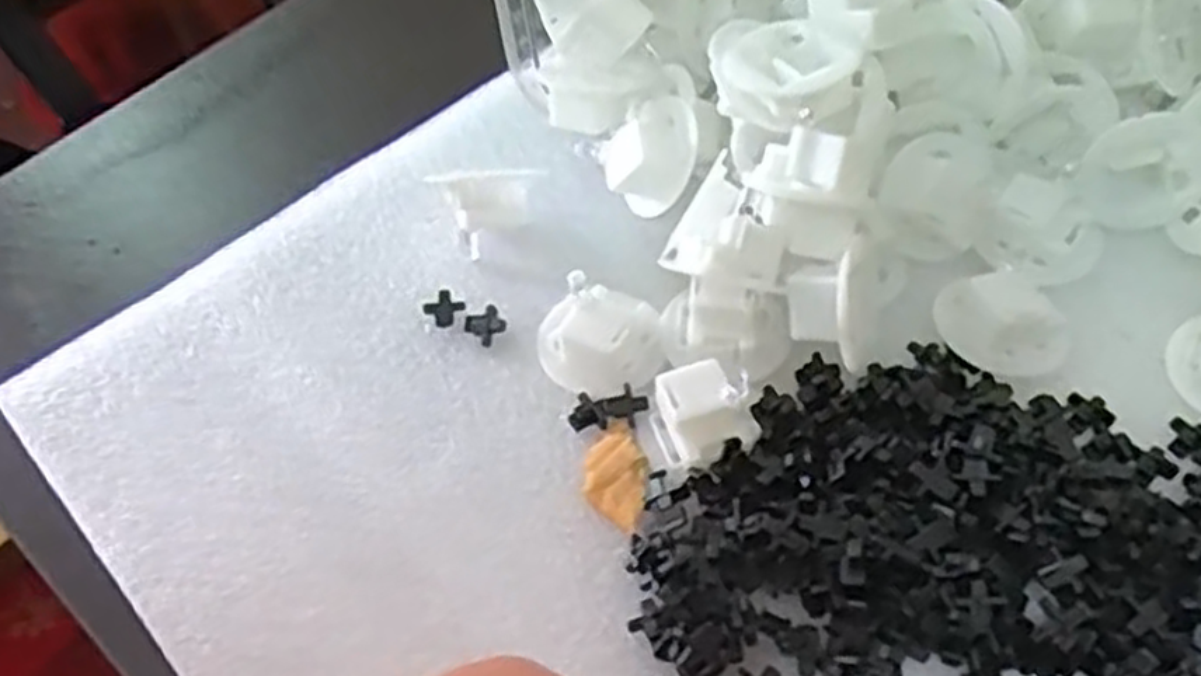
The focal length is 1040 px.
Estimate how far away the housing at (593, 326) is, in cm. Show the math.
Endpoints: (544, 316), (659, 371)
True span ≈ 3.2 cm
Span in the image = √((659 − 544)² + (371 − 316)²) = 127 px
Depth = focal length × true span ÷ span in the image = 1040 × 3.2 ÷ 127 = 26.2 cm
